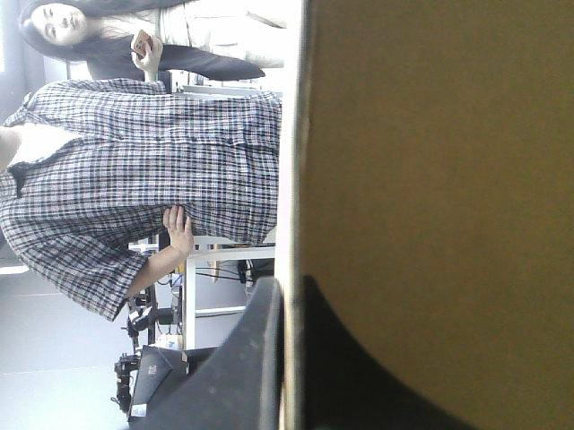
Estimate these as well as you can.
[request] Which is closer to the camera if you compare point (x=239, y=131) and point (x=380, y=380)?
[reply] Point (x=380, y=380)
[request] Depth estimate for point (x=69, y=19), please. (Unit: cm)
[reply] 159.7 centimeters
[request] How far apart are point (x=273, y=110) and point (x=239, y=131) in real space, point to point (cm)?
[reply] 9.4 centimeters
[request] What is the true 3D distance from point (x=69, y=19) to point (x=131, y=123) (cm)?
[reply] 93.6 centimeters
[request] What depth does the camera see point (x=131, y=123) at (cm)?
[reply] 92.5 centimeters
